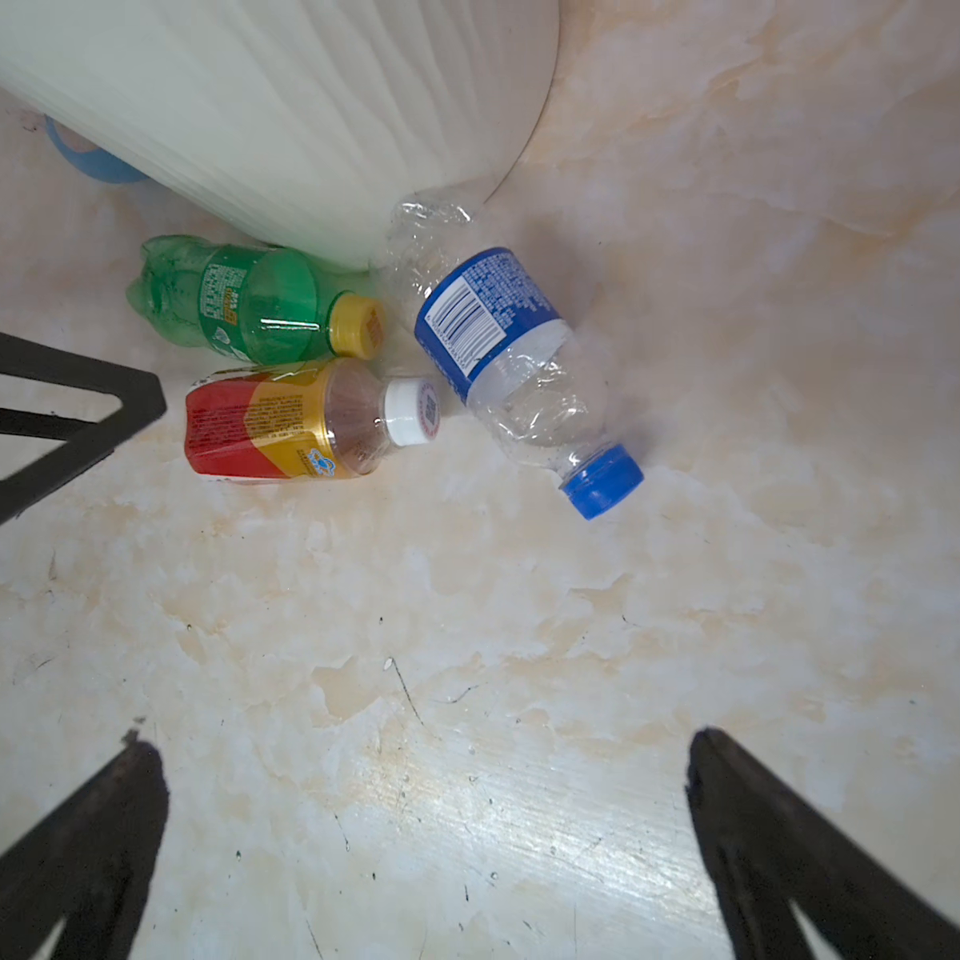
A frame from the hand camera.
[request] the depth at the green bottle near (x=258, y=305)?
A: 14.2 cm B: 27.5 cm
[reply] B: 27.5 cm
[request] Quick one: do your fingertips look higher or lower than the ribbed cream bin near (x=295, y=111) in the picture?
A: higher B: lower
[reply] B: lower
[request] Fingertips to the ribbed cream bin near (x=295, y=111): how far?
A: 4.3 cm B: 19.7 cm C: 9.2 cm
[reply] B: 19.7 cm
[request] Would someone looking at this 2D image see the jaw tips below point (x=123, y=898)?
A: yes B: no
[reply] B: no
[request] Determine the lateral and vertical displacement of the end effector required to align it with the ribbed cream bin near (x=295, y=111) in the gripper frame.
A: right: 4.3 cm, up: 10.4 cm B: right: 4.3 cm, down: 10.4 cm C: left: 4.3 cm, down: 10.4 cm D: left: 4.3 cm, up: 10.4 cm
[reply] D: left: 4.3 cm, up: 10.4 cm
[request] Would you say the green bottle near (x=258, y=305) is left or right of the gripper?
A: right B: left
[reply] B: left
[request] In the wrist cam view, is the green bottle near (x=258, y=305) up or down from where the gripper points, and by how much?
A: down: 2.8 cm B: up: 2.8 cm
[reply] B: up: 2.8 cm
